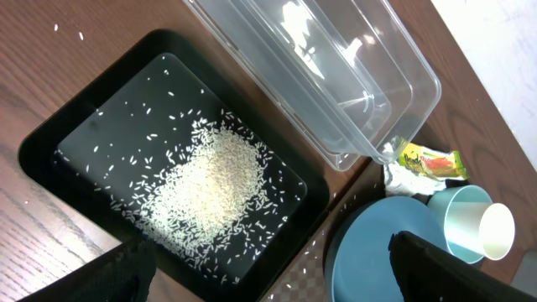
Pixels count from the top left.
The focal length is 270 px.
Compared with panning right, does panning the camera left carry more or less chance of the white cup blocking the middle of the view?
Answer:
Less.
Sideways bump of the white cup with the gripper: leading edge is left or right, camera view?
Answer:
Right.
